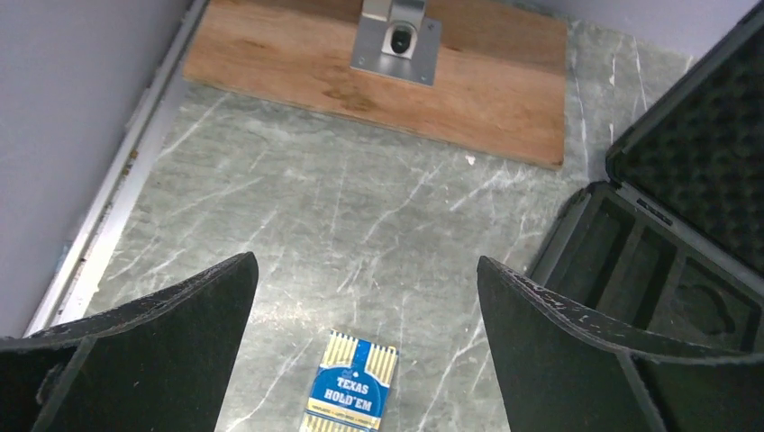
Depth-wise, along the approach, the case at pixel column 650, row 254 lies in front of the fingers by 15.4 centimeters.
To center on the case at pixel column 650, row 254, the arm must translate right.
